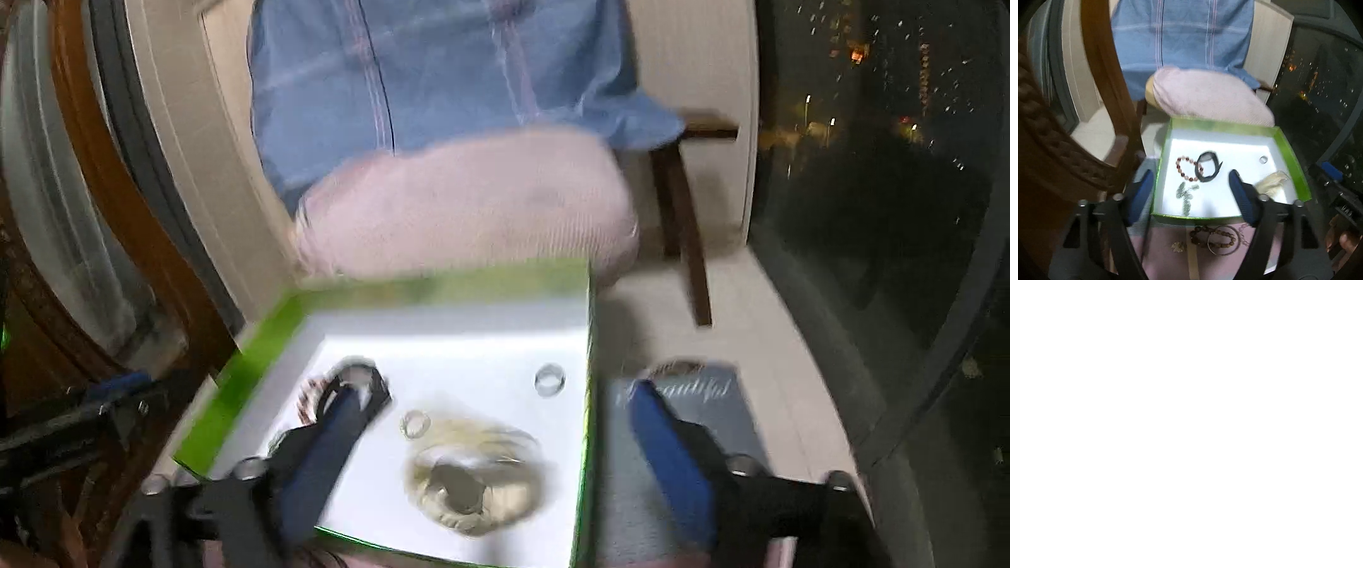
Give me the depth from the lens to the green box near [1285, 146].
Approx. 25.6 cm.
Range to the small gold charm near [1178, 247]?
Approx. 15.3 cm.
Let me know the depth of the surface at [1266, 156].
Approx. 31.0 cm.
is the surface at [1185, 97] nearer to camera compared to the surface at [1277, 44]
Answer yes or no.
Yes.
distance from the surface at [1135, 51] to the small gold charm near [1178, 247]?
Approx. 88.1 cm.
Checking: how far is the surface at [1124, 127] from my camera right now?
Approx. 18.4 cm.
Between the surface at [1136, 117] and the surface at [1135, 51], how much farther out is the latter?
Approx. 41.6 cm.
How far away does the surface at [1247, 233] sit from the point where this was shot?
Approx. 17.6 cm.
